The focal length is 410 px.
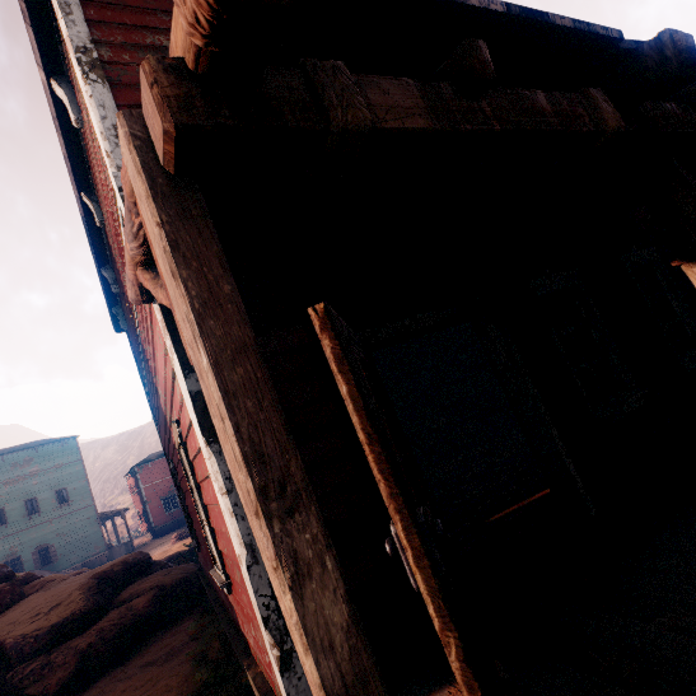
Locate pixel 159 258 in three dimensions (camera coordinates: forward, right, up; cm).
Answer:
(115, -52, 25)

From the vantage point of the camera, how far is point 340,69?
1.18 metres

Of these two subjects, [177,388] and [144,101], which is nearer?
[144,101]

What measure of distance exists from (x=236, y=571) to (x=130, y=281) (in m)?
2.31

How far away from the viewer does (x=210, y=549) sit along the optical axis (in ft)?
15.0

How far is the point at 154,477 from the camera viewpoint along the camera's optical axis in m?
40.1

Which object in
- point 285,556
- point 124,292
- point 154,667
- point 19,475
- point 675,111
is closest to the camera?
point 285,556

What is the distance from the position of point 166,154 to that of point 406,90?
791mm

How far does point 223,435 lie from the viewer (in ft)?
3.34

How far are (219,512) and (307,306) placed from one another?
1732 mm

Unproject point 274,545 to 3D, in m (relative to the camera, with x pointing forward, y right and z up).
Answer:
(0.92, -0.16, -0.45)

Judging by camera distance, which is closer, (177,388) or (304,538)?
(304,538)

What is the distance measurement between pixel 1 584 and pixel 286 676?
12.8 metres

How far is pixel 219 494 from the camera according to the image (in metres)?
2.62

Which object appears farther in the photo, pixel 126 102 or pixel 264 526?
pixel 126 102

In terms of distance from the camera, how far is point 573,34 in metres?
1.56

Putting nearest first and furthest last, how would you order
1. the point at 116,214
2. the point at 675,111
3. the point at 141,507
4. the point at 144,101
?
1. the point at 144,101
2. the point at 675,111
3. the point at 116,214
4. the point at 141,507

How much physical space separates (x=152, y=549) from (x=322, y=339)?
36228mm

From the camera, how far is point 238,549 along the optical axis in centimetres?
254

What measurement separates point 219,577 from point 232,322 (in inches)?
156

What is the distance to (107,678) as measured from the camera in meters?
7.95

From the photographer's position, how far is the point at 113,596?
34.2 ft

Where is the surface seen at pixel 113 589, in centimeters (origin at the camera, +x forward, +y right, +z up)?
(1104, -627, -651)
